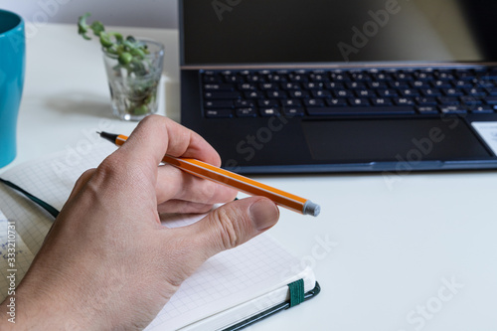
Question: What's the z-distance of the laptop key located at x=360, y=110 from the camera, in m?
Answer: about 0.709 metres

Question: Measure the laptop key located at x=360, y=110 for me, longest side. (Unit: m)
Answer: about 0.093 metres

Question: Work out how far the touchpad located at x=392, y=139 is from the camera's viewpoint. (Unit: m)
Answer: about 0.680 metres

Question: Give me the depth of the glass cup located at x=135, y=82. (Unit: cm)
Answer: about 70.7 centimetres

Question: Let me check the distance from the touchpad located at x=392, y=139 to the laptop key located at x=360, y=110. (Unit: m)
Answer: about 0.045 metres

